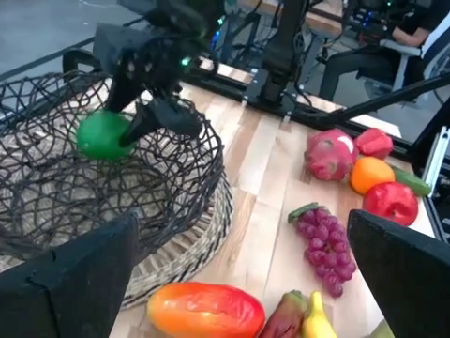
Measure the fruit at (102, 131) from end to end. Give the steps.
Actual span ≈ 6.4 cm
Edges: (102, 109), (104, 159)
Span in pixels = √((104 - 102)² + (159 - 109)²) = 50 px
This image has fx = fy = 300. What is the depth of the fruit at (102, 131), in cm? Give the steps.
Distance = focal length · actual span / span in pixels = 300 · 6.4 / 50 = 38.4 cm
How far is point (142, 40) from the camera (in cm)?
31.2
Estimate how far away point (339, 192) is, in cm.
56.0
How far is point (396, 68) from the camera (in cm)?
218.4
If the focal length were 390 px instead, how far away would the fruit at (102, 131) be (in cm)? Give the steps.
Distance = focal length · actual span / span in pixels = 390 · 6.4 / 50 = 49.9 cm
